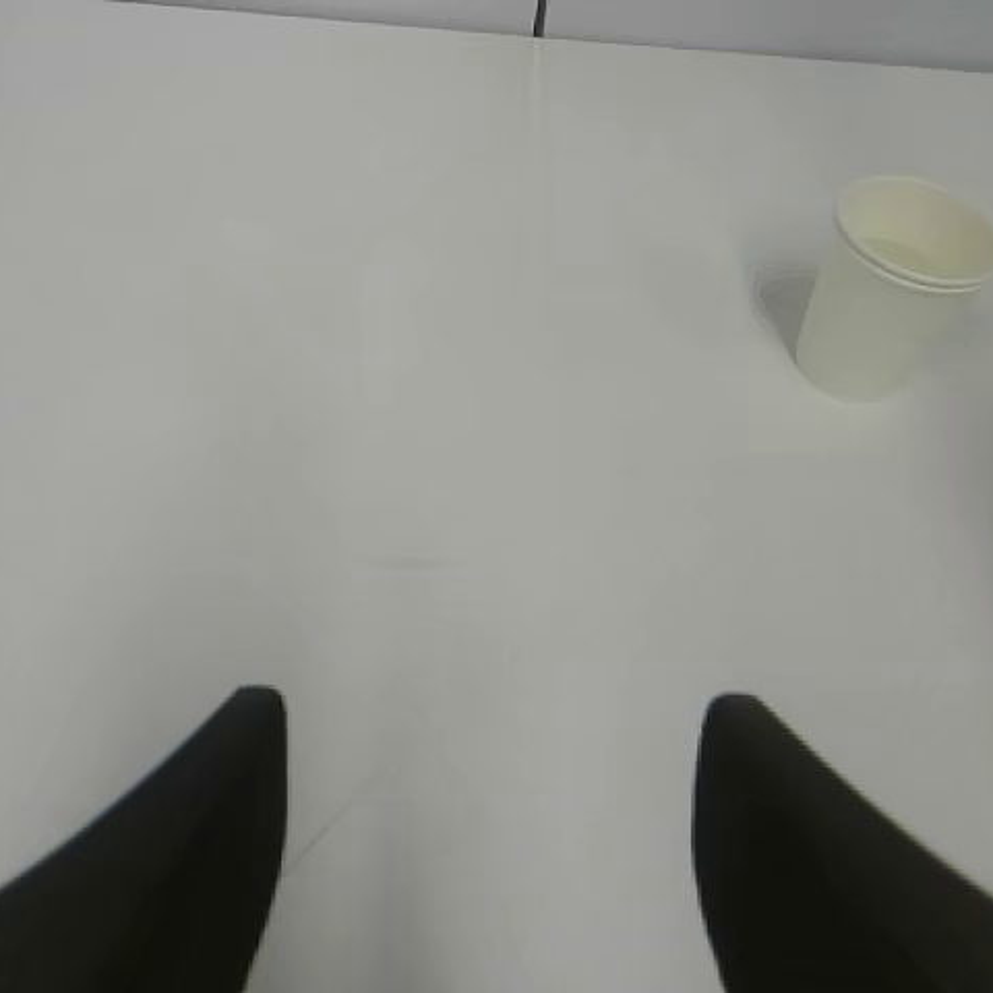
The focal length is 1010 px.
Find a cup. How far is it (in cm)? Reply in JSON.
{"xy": [913, 249], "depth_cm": 48.6}
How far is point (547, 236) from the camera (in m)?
0.546
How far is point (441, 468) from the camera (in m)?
0.436
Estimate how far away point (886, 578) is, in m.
0.427
